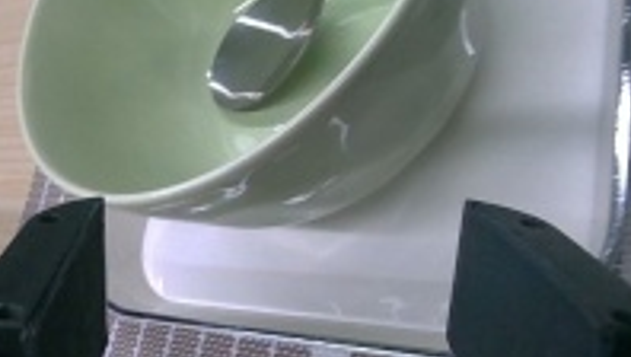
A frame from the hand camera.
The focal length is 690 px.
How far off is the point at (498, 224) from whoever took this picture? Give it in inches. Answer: 3.7 inches
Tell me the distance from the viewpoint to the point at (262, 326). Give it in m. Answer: 0.185 meters
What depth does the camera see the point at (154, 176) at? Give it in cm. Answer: 17.8 centimeters
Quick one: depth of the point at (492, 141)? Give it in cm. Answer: 17.3 centimeters
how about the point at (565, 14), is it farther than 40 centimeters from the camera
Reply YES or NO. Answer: NO
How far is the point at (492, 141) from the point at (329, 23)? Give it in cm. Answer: 6.0 centimeters
